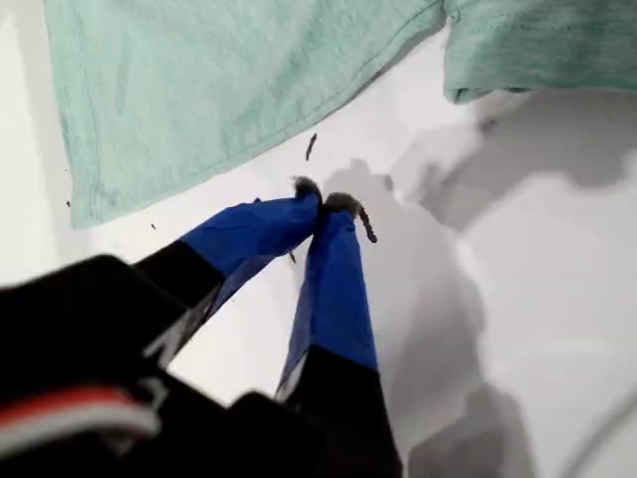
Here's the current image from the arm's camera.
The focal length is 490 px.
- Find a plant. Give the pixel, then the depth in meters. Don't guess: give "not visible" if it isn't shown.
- not visible
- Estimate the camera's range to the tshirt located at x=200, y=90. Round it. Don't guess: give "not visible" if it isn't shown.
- 0.24 m
